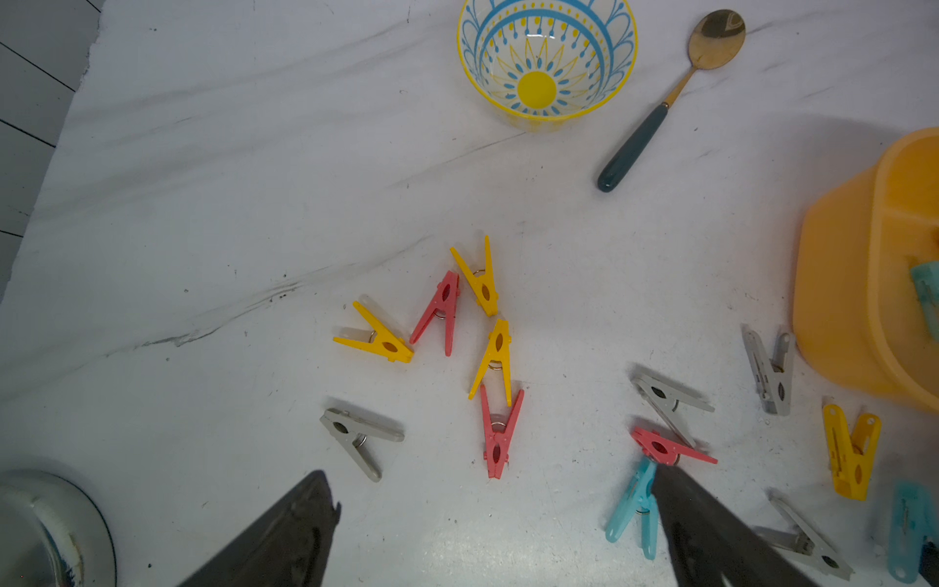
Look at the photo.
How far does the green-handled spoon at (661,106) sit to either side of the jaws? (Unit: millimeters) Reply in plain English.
The TCP must translate sideways to align with the green-handled spoon at (661,106), by 142 millimeters right.
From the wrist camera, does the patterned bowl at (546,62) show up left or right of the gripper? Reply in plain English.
Compared with the jaws, the patterned bowl at (546,62) is off to the right.
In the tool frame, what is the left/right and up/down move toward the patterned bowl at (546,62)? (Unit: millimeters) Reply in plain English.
To line the gripper up with the patterned bowl at (546,62) in its own frame, it should move 52 millimeters right and 124 millimeters up.
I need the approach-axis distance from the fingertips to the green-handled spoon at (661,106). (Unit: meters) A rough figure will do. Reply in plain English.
Projected onto the approach axis, the distance from the fingertips to the green-handled spoon at (661,106) comes to 0.23 meters.
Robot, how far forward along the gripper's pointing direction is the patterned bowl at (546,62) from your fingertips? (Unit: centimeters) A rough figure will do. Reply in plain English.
Only counting the approach direction, the patterned bowl at (546,62) is forward of the fingertip plane by 25 centimeters.
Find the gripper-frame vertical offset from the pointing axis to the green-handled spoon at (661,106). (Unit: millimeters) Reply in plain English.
The gripper's vertical error to the green-handled spoon at (661,106), expressed in its own frame, is 95 millimeters up.
